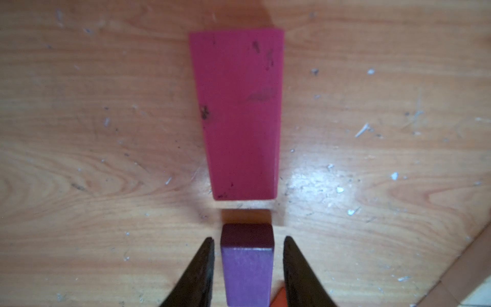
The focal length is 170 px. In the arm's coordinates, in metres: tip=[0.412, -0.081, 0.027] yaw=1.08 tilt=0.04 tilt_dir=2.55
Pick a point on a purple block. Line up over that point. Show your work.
Purple block: at (247, 271)
Spot straight below the gripper: (248, 245)
Gap right in the picture: about -0.001 m
Gap up in the picture: about -0.011 m
Picture right, in the arm's axes = (cos(yaw), sin(yaw)) = (cos(1.08), sin(1.08)) = (0.471, 0.882)
Picture up, in the arm's axes = (-sin(yaw), cos(yaw)) = (-0.882, 0.471)
Move = gap right * picture right + gap up * picture up = -0.001 * (0.471, 0.882) + (-0.011) * (-0.882, 0.471) = (0.009, -0.006) m
Target = tip + move = (0.412, -0.081) + (0.009, -0.006) = (0.421, -0.087) m
Distance to move = sqrt(0.009^2 + (-0.006)^2) = 0.011 m
Lined up already (within 0.02 m)? 0.011 < 0.02, so yes
